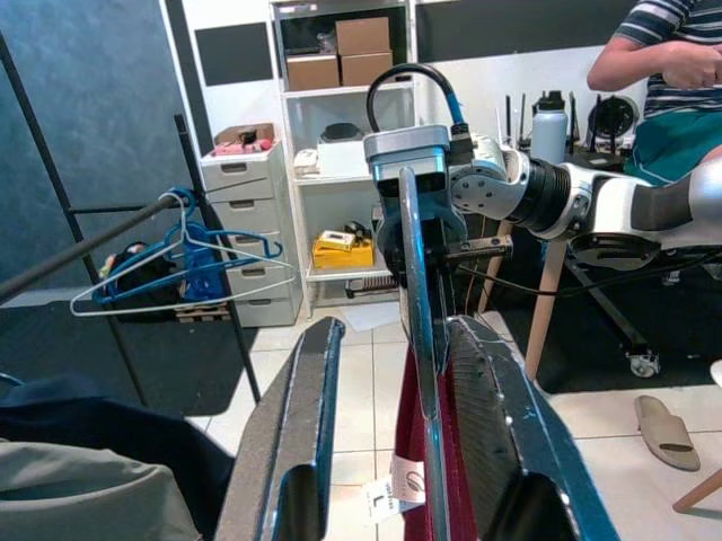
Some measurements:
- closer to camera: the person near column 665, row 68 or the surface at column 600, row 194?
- The surface at column 600, row 194 sits closer.
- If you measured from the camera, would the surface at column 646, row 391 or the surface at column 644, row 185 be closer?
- The surface at column 644, row 185 sits closer.
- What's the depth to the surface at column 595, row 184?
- Its depth is about 0.393 metres.
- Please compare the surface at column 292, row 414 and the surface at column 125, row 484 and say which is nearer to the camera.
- The closer one is the surface at column 292, row 414.
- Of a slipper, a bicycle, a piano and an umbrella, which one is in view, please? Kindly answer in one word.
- Slipper
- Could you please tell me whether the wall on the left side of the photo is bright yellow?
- No, the wall on the left is a mottled blue-grey.
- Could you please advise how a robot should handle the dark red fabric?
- Please grip the fabric gently and move it slowly so that it doesn't snag or tear.
